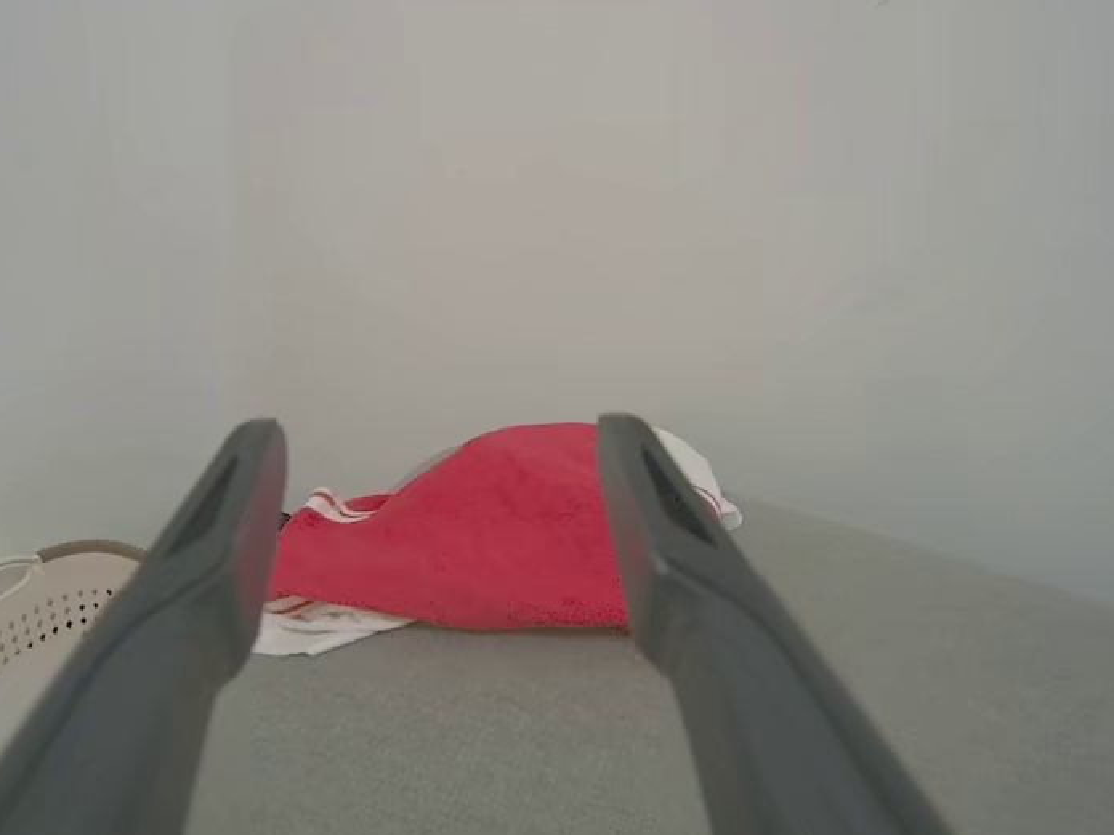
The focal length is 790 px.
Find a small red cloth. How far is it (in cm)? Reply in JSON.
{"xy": [473, 550], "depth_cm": 38.8}
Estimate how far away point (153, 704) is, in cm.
6.4
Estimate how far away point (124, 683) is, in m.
0.064
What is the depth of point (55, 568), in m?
0.729
